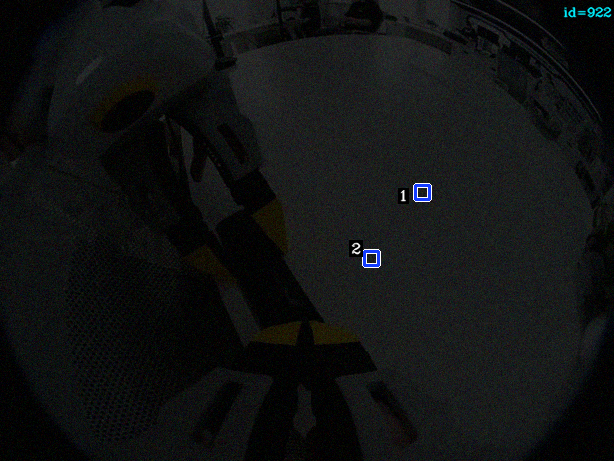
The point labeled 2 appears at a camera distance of 15.6 cm.
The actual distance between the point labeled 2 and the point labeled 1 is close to 9.2 cm.
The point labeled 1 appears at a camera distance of 17.7 cm.
